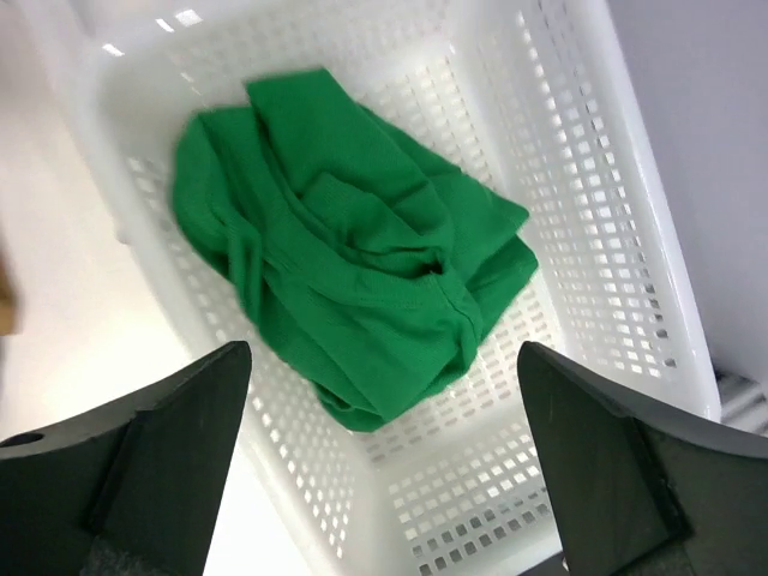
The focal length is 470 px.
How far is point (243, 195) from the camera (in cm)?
25.4
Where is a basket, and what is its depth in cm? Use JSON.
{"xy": [513, 87], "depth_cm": 31.4}
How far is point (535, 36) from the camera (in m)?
0.280
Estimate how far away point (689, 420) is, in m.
0.086
